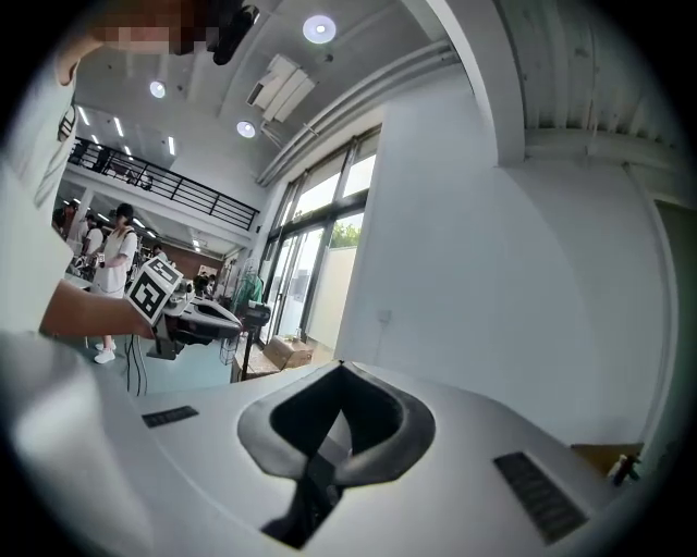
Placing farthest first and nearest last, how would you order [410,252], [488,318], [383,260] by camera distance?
[383,260] → [410,252] → [488,318]

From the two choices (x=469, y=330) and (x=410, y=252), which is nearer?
(x=469, y=330)

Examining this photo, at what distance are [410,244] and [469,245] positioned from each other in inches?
16.38

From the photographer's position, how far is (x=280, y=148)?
3.916 meters

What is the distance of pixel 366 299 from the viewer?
1285 mm

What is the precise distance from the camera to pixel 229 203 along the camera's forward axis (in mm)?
4089

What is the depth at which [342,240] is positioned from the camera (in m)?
2.238

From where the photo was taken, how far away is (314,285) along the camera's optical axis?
2.306 metres

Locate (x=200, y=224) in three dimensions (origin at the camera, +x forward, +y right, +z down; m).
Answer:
(3.525, -3.994, -1.518)

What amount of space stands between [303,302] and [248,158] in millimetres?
5417

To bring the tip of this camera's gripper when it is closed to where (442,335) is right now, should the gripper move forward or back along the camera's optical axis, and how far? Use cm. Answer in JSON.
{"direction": "forward", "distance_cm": 74.8}

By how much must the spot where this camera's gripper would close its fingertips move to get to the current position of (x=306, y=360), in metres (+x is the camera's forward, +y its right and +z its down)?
(1.543, -0.422, 0.826)

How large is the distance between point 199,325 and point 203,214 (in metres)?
5.318

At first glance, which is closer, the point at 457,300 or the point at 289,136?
the point at 457,300

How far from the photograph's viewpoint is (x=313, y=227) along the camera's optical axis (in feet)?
9.042

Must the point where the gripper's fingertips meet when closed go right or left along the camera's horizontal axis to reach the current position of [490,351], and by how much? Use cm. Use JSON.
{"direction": "right", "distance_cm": 76.5}

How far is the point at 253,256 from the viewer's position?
3895 mm

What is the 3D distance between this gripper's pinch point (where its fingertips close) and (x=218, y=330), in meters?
0.226

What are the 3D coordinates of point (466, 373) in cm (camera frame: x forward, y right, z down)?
(70.4, 65.5, 51.3)

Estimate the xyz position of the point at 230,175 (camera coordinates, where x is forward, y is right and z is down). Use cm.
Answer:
(396.3, -358.7, -322.9)

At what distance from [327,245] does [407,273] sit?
1.535 meters

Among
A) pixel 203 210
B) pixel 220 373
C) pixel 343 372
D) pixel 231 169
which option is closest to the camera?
pixel 343 372

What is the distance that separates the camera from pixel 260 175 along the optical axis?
178.96 inches

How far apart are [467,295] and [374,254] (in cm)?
77.4

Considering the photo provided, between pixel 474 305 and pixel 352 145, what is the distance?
352.4cm

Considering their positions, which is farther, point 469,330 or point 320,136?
point 320,136

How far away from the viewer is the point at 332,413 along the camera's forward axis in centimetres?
9.0
